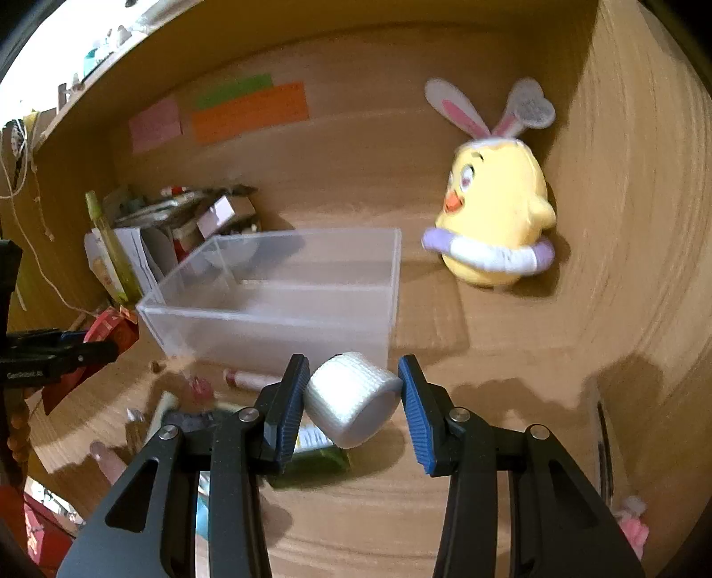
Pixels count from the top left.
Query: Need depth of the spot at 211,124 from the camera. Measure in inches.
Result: About 13.8 in.
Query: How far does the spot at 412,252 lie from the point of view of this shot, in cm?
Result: About 40.5 cm.
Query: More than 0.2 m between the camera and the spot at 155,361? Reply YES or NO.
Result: YES.
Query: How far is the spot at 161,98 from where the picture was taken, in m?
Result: About 0.312 m.
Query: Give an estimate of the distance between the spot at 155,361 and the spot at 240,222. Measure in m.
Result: About 0.251 m.
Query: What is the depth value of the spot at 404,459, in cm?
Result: About 16.6 cm.
